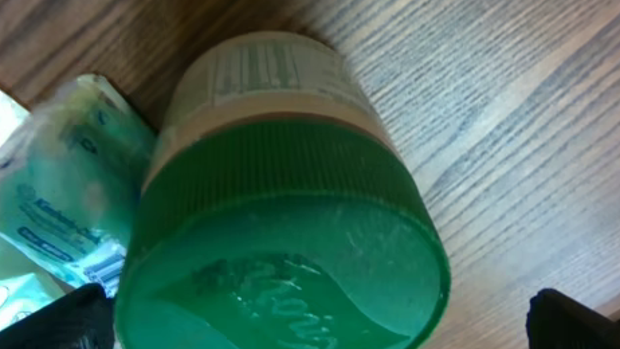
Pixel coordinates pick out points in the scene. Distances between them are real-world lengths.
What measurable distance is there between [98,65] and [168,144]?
6.1cm

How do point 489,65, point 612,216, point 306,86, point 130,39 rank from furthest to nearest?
point 612,216
point 489,65
point 130,39
point 306,86

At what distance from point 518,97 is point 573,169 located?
0.175ft

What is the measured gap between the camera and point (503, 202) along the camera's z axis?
196mm

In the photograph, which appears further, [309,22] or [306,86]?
[309,22]

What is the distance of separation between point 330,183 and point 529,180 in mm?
151

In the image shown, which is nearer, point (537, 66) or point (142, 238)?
point (142, 238)

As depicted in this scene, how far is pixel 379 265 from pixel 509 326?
8.44 inches

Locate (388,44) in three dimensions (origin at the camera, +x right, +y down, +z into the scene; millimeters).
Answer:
(27, -44, 145)

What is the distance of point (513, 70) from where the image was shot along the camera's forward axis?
15.7 cm

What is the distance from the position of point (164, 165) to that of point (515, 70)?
132 millimetres

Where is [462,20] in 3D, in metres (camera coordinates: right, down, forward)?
(0.052, -0.052, 0.143)

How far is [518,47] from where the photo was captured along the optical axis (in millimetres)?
152

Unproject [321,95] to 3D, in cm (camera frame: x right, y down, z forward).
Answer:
(0.3, -1.7, 9.5)

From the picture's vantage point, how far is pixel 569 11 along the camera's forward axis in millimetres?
146

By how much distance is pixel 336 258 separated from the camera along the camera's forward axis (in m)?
0.080

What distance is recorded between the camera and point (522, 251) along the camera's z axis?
0.218 m

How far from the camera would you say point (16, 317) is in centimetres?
14.6

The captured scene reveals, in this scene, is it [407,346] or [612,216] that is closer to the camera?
[407,346]

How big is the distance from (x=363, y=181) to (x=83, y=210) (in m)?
0.071

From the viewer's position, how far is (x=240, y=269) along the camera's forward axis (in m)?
0.079

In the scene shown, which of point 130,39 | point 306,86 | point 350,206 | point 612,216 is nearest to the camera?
point 350,206

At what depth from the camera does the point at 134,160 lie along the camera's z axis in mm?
128
